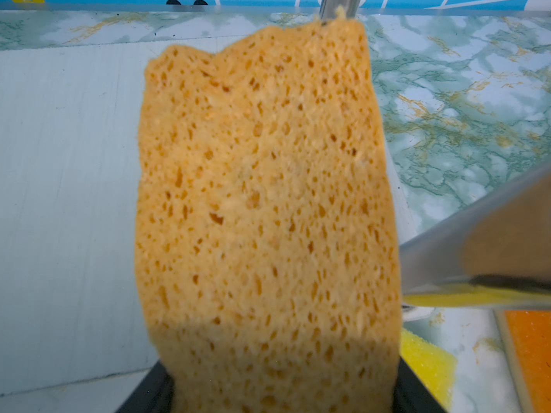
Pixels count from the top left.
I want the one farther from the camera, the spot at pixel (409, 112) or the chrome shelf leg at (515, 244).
the spot at pixel (409, 112)

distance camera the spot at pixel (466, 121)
~25.5 cm

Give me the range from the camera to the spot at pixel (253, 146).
~6.5 cm

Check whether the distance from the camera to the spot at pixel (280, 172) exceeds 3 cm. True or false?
true

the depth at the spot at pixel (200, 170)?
~6.5 cm

